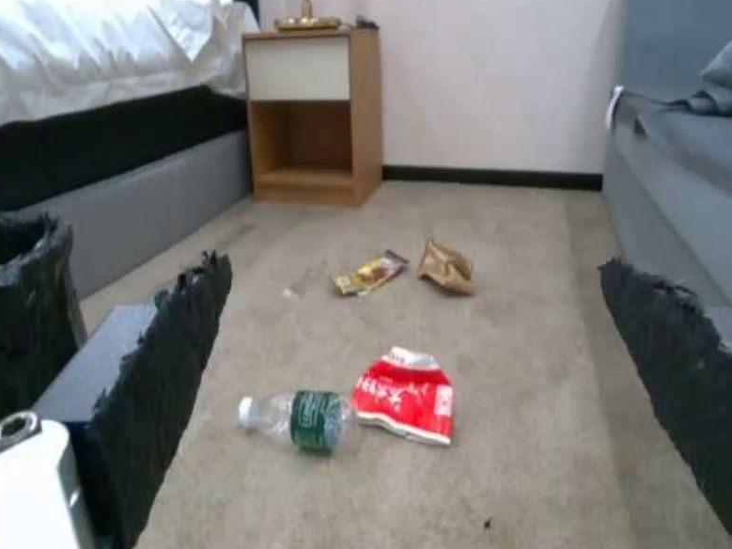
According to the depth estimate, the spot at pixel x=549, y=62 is 155.5 cm from the camera.
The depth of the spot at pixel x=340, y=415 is 64.1 cm.
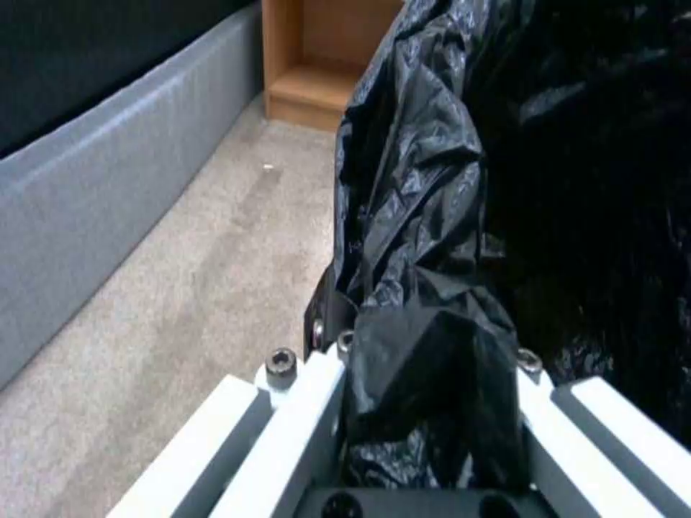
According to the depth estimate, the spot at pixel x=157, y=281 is 57.5 cm from the camera.
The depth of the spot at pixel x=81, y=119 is 49.6 cm.
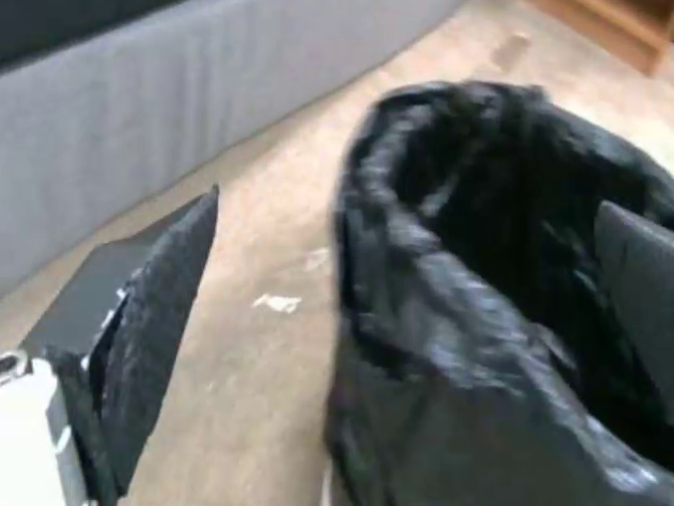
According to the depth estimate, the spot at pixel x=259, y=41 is 59.2 cm from the camera.
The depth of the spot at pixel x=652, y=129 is 95.9 cm.
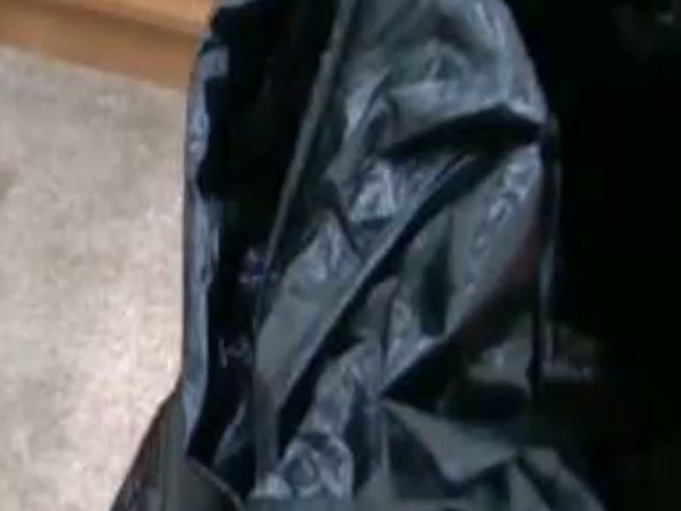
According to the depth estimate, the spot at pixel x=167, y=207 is 79.4 cm from the camera.
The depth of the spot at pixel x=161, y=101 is 93.6 cm.
